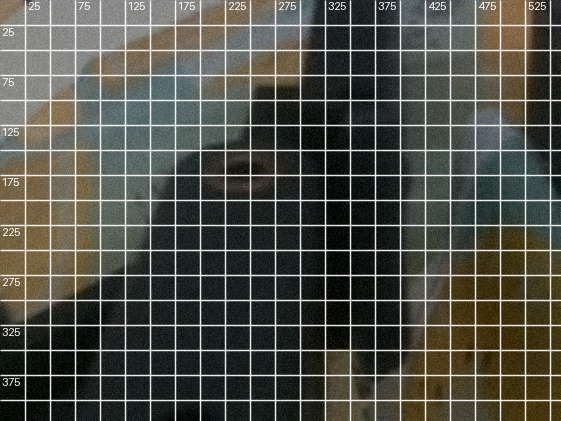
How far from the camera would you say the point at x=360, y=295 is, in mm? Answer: 90 mm.
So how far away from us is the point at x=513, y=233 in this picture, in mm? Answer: 84 mm.
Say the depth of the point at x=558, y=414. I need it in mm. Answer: 75 mm.
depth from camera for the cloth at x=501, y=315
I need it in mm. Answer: 85 mm.
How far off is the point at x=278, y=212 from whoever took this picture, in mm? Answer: 76 mm.
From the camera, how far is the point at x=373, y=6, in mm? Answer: 106 mm.
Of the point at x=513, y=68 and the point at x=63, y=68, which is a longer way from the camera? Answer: The point at x=63, y=68.
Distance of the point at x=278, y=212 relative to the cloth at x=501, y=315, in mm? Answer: 25 mm.
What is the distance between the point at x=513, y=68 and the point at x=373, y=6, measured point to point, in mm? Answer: 24 mm.
